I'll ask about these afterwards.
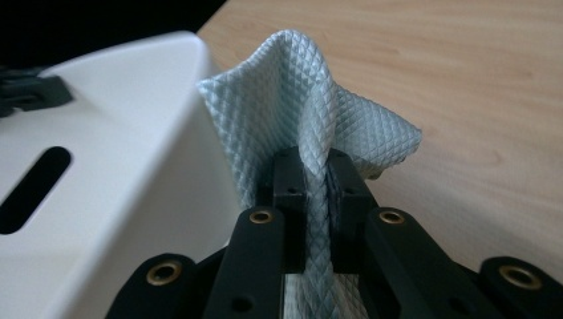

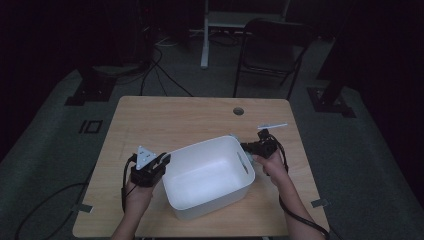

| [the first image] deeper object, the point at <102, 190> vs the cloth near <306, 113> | The point at <102, 190>. |
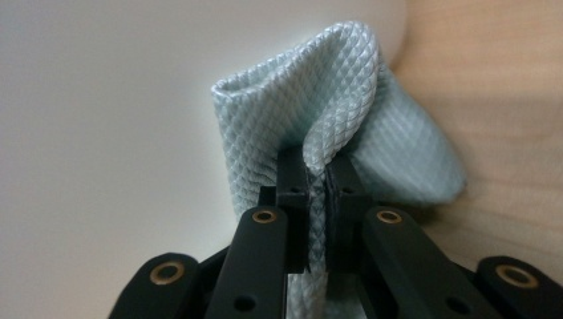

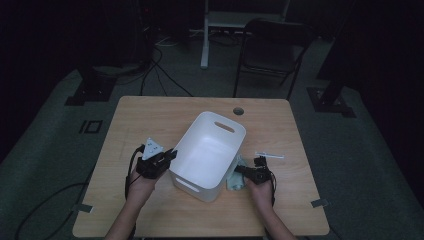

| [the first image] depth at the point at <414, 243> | 2.4 in. |
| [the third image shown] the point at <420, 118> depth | 3.5 in. |
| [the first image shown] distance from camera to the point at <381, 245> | 2.5 in. |
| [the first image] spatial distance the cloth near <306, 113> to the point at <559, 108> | 6.3 in. |
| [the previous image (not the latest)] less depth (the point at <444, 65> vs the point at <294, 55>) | The point at <294, 55>. |
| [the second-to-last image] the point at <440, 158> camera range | 3.2 in. |
